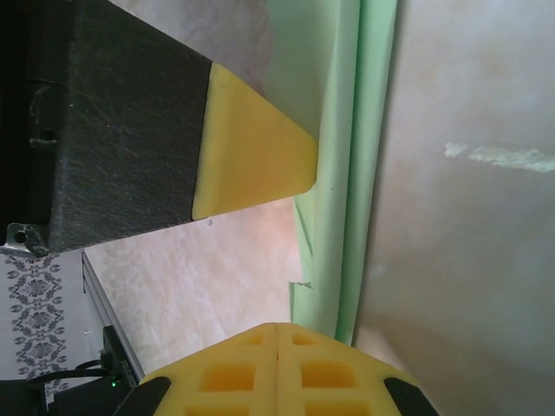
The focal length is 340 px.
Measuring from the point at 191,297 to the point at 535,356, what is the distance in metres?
0.17

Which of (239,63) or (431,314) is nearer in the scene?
(431,314)

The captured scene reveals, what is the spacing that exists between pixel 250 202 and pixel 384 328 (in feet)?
0.17

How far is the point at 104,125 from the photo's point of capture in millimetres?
64

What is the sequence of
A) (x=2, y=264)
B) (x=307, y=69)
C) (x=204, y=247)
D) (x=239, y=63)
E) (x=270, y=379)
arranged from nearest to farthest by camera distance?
(x=270, y=379) → (x=307, y=69) → (x=239, y=63) → (x=204, y=247) → (x=2, y=264)

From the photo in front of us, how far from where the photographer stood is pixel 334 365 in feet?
0.23

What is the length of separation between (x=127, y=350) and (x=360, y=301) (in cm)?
32.8

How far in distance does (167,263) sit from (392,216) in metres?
0.18

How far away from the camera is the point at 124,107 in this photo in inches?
2.51

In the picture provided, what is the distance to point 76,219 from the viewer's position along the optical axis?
6.5cm

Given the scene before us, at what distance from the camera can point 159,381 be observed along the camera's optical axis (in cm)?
6.2

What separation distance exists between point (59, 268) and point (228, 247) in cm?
51.3

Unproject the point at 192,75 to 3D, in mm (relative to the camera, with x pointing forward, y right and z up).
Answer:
(67, -17, 27)

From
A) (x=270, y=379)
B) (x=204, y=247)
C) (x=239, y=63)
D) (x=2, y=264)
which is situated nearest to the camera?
(x=270, y=379)

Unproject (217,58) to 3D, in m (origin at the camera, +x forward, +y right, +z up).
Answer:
(0.157, -0.028, 0.071)

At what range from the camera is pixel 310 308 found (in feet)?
0.35

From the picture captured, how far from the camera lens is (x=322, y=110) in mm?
101

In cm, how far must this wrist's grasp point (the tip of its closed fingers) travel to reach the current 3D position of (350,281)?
2.7

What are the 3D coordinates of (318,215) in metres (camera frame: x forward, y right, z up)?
(0.100, 0.012, -0.001)

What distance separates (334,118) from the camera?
93 mm

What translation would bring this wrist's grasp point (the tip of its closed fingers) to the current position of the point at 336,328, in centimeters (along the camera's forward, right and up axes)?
(1.2, 1.7, -0.1)

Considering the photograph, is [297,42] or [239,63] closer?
[297,42]

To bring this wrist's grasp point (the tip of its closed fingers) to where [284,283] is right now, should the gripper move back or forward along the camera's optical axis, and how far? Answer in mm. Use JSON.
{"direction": "forward", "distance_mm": 37}

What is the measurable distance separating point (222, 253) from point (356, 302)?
85 millimetres

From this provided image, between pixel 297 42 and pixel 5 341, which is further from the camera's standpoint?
pixel 5 341

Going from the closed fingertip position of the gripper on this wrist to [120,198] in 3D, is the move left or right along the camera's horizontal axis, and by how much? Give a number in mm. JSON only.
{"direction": "left", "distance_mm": 32}

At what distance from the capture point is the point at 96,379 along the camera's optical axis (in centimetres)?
31.7
